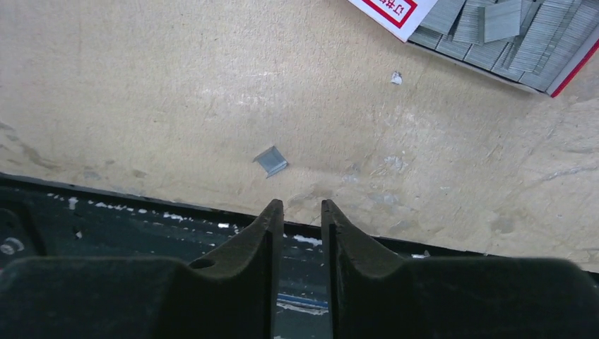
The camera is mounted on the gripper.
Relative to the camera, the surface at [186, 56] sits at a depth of 0.151 metres.
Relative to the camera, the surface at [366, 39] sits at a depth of 0.135 metres.
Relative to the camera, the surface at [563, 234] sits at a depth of 0.172 metres.
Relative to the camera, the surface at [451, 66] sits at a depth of 0.136 metres.
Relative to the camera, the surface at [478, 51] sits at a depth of 0.123 metres.
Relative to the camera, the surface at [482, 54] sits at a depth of 0.124 metres.
